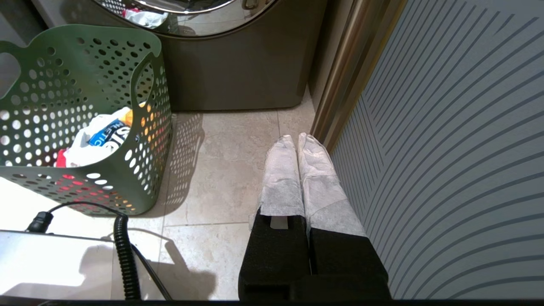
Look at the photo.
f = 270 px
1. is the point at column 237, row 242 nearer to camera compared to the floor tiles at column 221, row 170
yes
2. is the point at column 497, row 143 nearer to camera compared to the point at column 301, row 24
yes
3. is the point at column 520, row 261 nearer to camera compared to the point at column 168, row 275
yes
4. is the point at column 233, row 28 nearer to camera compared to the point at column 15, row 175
no
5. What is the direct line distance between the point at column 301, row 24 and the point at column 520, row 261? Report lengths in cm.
I'd say 64.6 centimeters.
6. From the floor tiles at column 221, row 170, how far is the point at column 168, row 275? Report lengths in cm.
My estimate is 30.6 centimeters.
